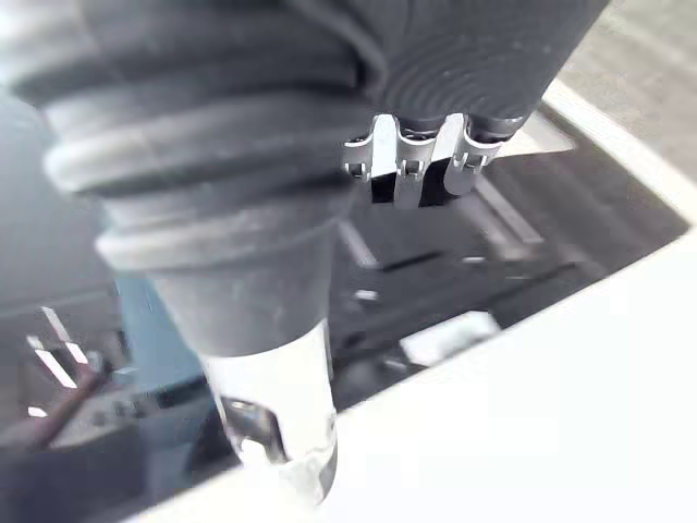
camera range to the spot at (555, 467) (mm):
170
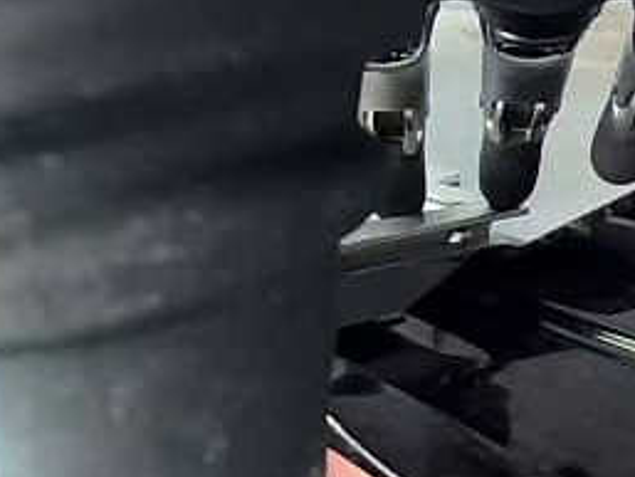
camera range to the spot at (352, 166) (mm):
67
